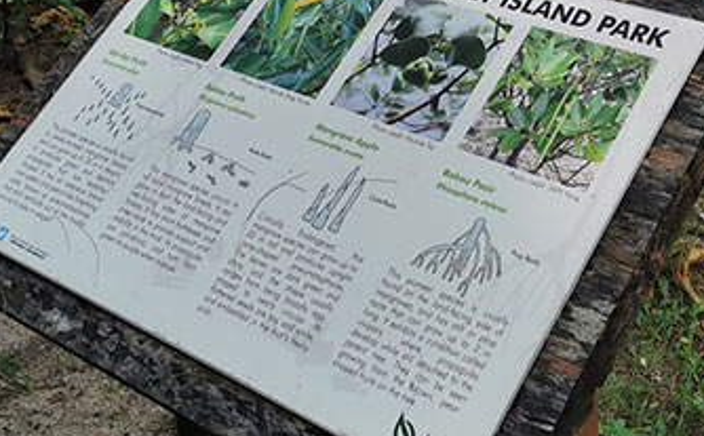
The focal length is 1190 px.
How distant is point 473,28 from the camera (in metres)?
1.56

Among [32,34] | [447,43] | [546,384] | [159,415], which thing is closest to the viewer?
[546,384]

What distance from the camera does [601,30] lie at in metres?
1.47

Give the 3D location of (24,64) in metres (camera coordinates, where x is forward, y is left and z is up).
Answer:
(3.94, 1.09, 0.51)

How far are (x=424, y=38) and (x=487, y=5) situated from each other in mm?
95

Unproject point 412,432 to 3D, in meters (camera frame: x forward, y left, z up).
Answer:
(1.31, -0.07, -0.24)

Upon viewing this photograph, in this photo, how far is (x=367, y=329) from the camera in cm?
139

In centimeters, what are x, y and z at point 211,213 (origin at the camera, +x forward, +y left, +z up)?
(159, 19, 1)

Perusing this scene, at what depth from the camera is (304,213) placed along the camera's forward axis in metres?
1.52

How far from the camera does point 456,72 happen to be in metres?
1.53

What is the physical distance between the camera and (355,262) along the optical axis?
4.76 ft

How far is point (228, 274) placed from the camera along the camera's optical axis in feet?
5.02

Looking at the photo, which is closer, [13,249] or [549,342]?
[549,342]

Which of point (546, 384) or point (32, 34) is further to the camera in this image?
point (32, 34)

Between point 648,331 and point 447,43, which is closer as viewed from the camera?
point 447,43

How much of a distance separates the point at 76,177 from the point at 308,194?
1.34 ft

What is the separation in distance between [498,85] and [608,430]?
129 cm

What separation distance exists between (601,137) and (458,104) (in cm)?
19

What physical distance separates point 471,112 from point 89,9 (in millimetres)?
3069

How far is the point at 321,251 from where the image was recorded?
1483 millimetres

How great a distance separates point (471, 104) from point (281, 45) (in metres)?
0.33

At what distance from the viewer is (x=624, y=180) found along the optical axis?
1.36m

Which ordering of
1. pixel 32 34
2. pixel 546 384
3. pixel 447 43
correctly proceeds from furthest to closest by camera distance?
pixel 32 34 → pixel 447 43 → pixel 546 384
